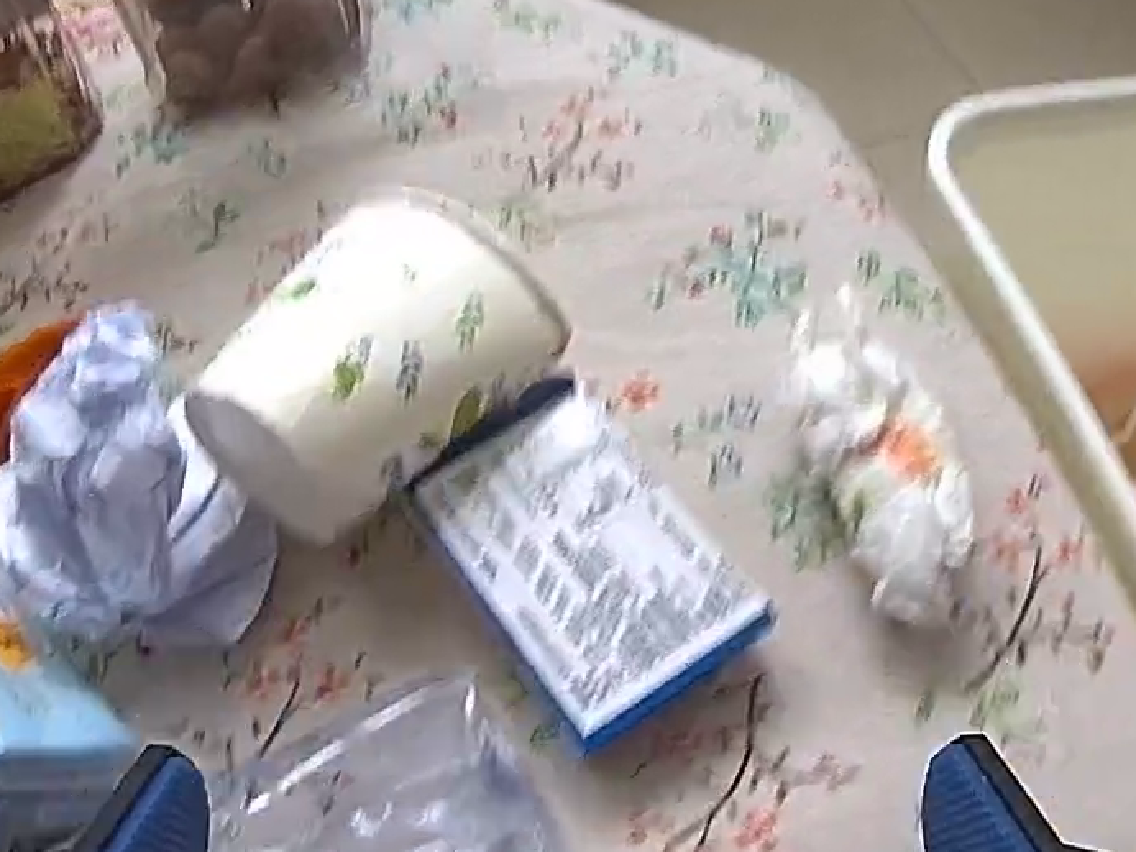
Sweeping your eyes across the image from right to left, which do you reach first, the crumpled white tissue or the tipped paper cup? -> the crumpled white tissue
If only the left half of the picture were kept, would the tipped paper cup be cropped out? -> no
